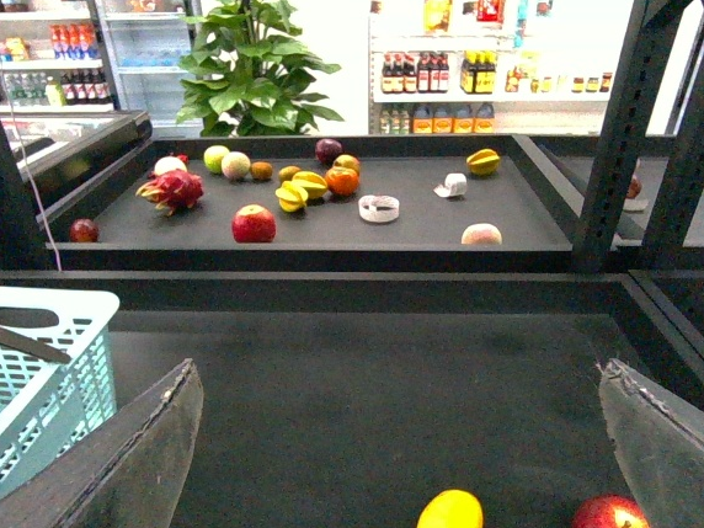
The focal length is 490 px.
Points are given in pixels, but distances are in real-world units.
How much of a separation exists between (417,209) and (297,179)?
0.317 meters

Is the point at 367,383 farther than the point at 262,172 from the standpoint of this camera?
No

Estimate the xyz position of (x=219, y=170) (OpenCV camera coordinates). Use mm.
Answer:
(-387, -274, 1428)

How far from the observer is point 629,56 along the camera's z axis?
2.149 feet

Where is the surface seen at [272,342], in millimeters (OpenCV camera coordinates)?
(-127, 126, 785)

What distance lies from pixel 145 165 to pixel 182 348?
0.868 meters

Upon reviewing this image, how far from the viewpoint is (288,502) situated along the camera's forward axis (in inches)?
21.87

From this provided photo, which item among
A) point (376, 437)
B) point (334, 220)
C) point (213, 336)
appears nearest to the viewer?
point (376, 437)

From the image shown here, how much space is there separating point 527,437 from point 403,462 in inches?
6.45

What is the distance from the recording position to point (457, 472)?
581mm

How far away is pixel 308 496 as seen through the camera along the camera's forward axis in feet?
1.839

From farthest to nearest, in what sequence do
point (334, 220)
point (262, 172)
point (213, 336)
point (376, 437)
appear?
point (262, 172), point (334, 220), point (213, 336), point (376, 437)

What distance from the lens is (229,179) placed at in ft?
4.526

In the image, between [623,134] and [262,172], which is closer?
[623,134]

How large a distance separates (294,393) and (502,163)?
1030 millimetres

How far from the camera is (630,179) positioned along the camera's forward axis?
74.5cm

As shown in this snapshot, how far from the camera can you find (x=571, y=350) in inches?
29.71

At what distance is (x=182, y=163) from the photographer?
1347 mm

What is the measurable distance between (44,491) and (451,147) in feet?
4.980

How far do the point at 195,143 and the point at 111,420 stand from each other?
1.587 metres

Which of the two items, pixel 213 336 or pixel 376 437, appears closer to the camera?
pixel 376 437

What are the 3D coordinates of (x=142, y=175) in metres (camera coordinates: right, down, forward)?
(-0.611, -0.258, 1.416)

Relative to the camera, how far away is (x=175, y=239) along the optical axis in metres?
1.088
